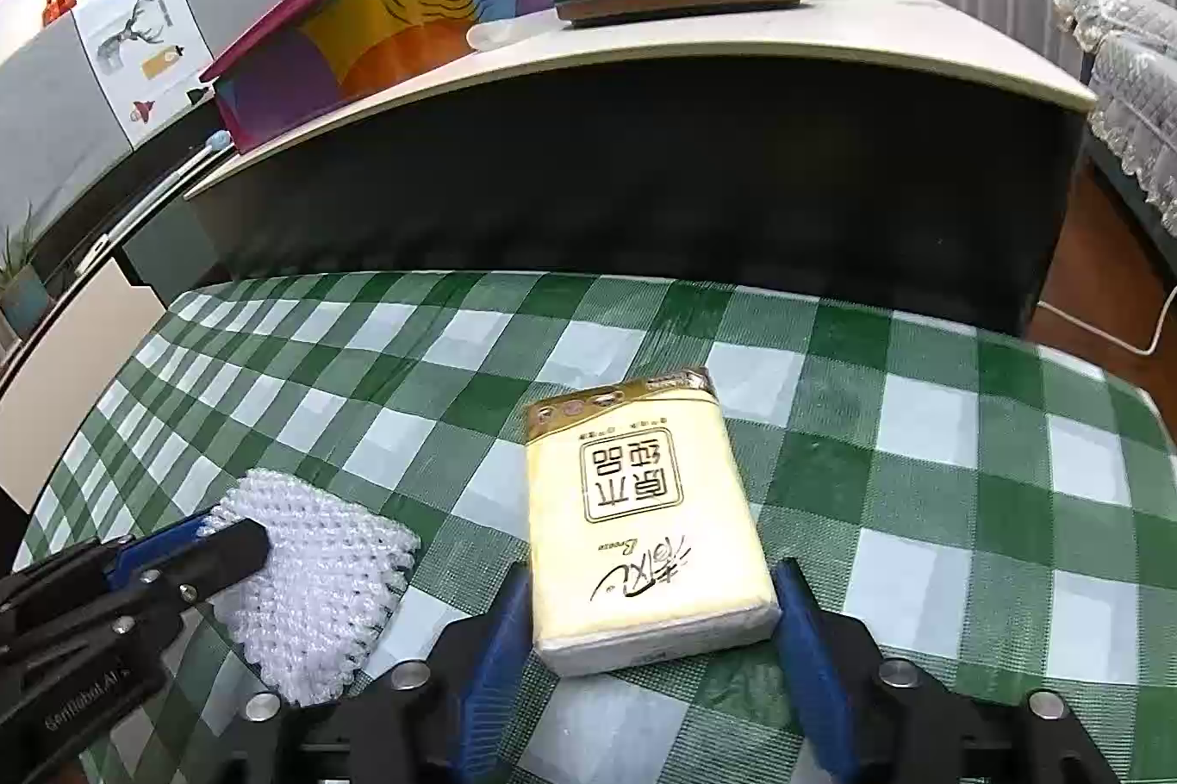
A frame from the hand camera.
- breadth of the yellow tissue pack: 5.0 cm
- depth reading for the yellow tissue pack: 11.3 cm
